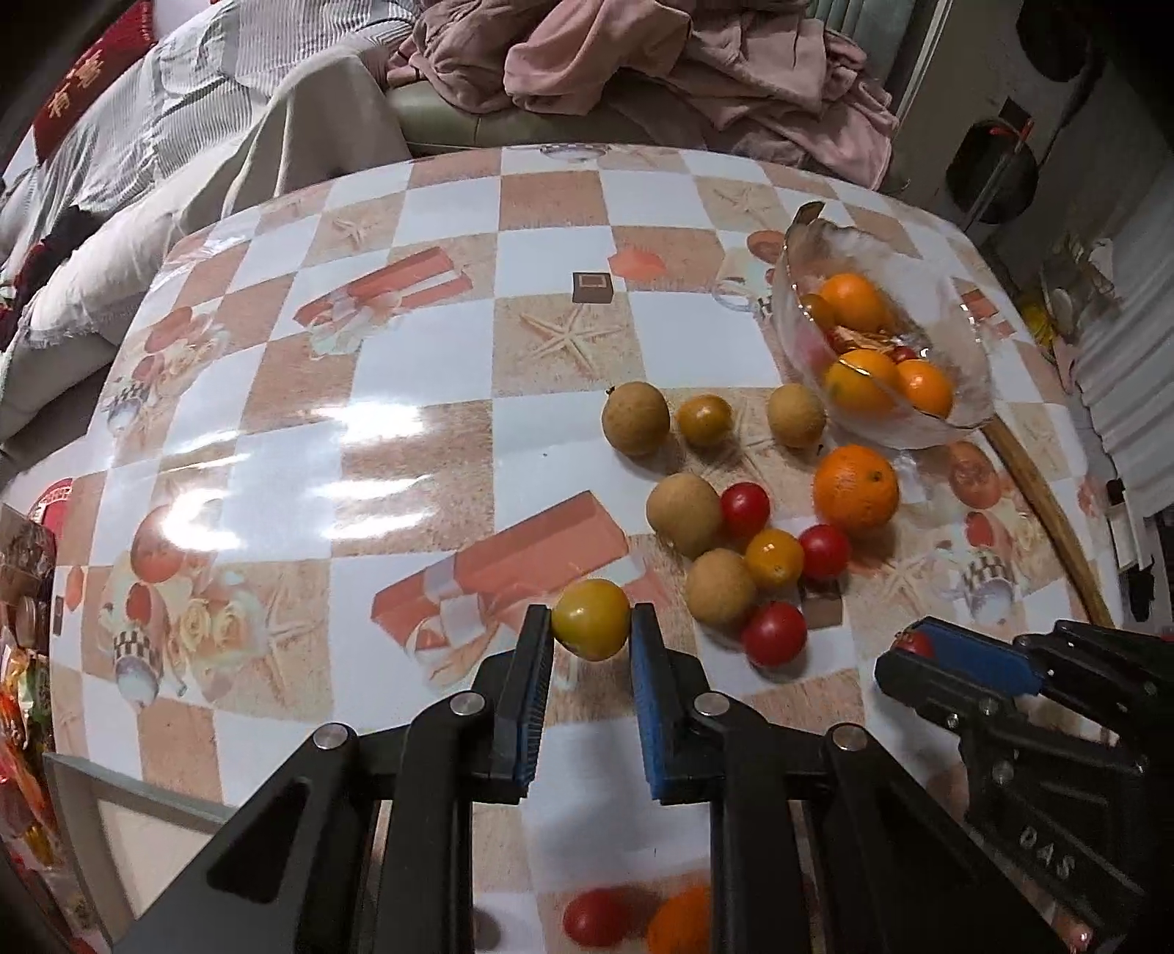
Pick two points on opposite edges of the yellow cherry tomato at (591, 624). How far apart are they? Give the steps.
Real size ≈ 2.2 cm
Edge pixels: (591, 578), (591, 662)
Size in pixels = 662 - 578 = 84 px
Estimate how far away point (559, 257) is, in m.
0.216
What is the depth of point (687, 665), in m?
0.091
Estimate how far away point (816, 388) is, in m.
0.169
